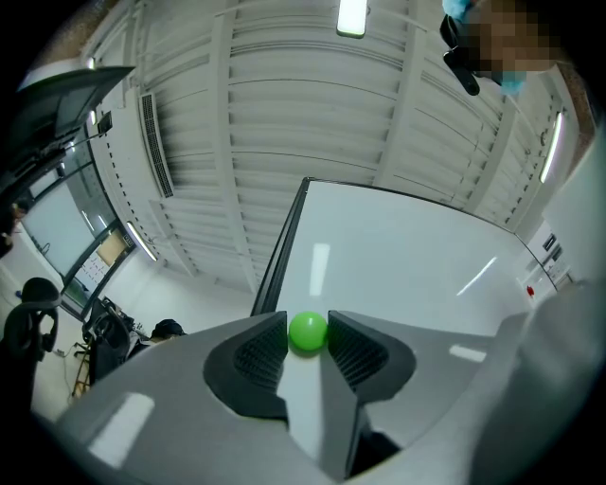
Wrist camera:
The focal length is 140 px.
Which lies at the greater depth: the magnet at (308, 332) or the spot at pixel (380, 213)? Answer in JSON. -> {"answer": "spot at pixel (380, 213)"}
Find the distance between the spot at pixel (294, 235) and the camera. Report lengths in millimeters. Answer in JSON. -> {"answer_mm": 185}
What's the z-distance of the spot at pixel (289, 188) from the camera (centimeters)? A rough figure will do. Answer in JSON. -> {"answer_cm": 159}
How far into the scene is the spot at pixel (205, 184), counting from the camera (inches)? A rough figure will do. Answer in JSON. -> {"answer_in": 64}
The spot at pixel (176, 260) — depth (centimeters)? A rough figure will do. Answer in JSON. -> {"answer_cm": 270}
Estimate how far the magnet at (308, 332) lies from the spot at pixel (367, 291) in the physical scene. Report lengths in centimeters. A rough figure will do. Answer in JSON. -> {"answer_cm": 7}
